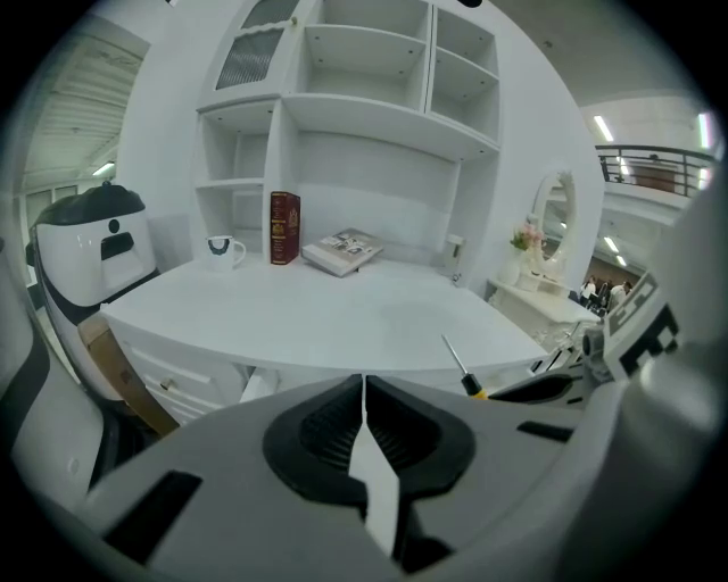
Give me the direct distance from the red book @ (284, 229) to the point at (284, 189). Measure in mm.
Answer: around 174 millimetres
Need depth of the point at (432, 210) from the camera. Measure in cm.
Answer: around 70.6 centimetres
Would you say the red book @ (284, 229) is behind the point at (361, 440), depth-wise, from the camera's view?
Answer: yes
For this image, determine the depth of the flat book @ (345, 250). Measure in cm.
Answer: around 54.5 centimetres
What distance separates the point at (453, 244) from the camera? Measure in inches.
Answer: around 25.9 inches
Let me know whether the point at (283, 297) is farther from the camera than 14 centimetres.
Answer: yes
